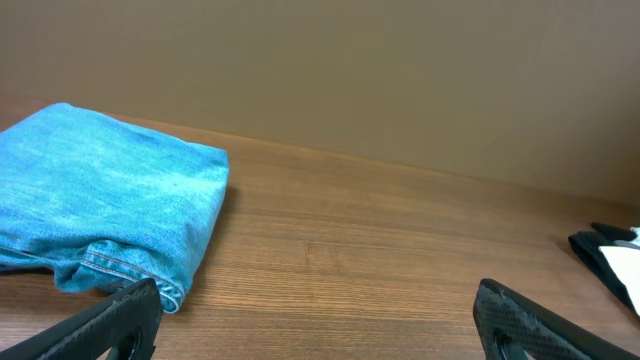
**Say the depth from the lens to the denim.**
31.1cm

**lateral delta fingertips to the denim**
20.1cm left

